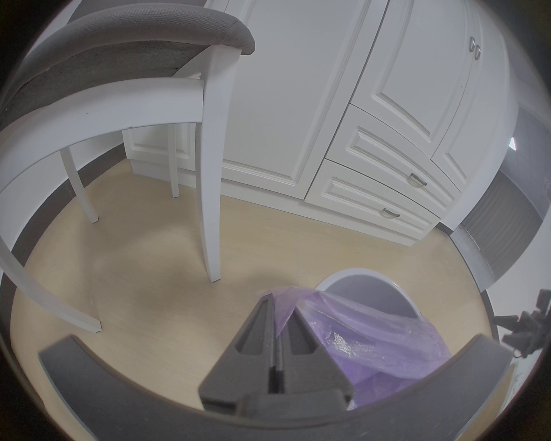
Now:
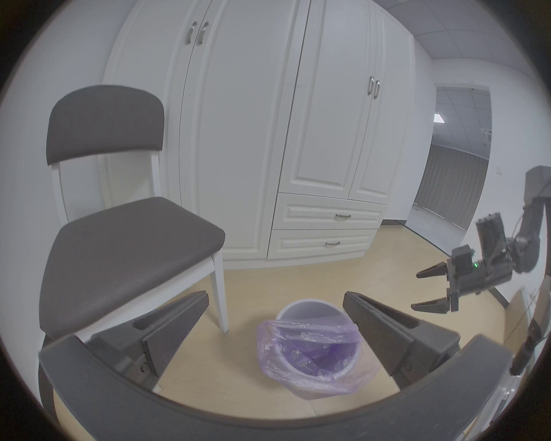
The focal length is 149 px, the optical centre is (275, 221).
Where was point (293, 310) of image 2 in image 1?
[341, 285]
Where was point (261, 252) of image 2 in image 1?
[300, 188]
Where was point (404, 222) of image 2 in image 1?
[450, 232]
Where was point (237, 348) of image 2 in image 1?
[221, 312]
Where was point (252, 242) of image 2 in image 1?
[291, 168]
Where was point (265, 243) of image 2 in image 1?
[310, 176]
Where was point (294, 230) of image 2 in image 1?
[354, 171]
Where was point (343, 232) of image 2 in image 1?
[407, 204]
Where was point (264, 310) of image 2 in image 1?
[280, 267]
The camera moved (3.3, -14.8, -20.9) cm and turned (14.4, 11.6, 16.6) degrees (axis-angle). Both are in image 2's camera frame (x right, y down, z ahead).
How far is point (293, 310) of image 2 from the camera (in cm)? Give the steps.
In image 1: (341, 285)
Lens distortion: too large to triangulate
Depth ≈ 39.1 cm
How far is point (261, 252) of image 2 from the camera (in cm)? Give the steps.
In image 1: (300, 188)
Lens distortion: small
Without the rotation = (300, 188) rotated by (-14.4, -11.6, -16.6) degrees = (265, 224)
Parallax in y = 224 - 252 = -28 px
Pixels from centre = 224 - 221 = 3 px
Depth = (focal length × move down - pixels from centre × move ahead) / parallax = (149 × (-14.8) - 3 × (-20.9)) / (-28) = (-2205.2 - (-62.7)) / (-28) = -2142.5 / (-28) = 76.5 cm
